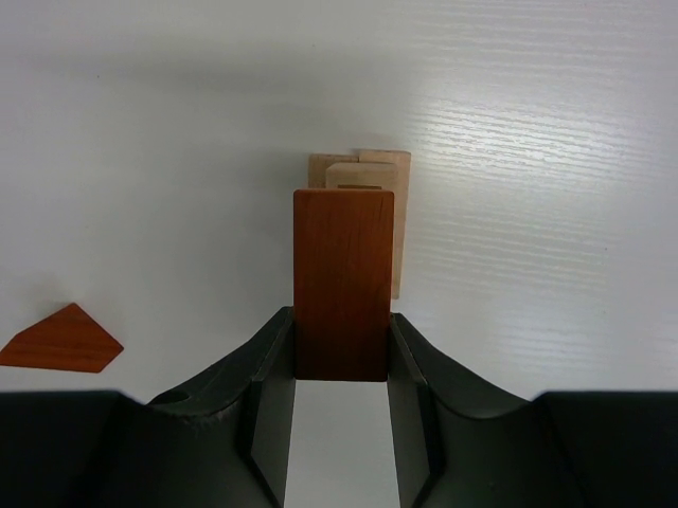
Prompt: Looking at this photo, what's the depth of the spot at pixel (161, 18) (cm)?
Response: 20 centimeters from the camera.

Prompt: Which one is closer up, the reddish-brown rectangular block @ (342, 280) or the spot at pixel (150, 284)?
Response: Closer: the reddish-brown rectangular block @ (342, 280)

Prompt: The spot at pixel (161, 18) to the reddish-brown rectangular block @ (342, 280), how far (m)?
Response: That's roughly 0.17 meters.

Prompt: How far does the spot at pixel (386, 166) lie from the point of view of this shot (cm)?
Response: It's about 18 centimeters away.

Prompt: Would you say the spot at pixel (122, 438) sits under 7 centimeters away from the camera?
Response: Yes

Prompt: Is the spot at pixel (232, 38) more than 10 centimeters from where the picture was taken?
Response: Yes

